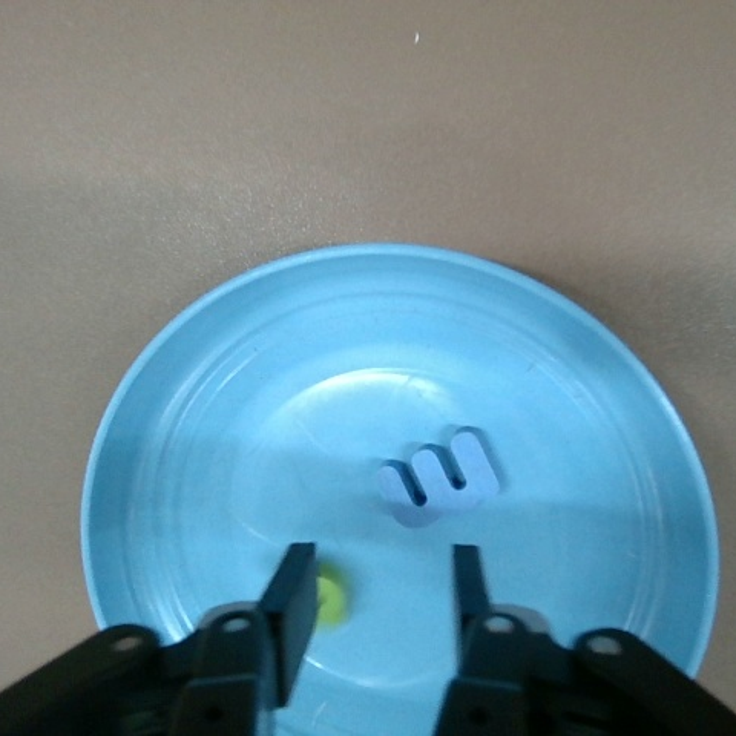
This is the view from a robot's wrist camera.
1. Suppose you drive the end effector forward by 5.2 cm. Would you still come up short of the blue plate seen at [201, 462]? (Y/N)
N
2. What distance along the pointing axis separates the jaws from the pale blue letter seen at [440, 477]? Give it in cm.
Around 3.0 cm forward.
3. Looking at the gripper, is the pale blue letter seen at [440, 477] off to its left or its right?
Right, as far as I can tell.
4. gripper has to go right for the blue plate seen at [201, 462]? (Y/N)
N
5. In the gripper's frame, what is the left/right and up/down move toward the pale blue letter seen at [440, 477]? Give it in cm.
Move 1.7 cm right and 2.7 cm up.
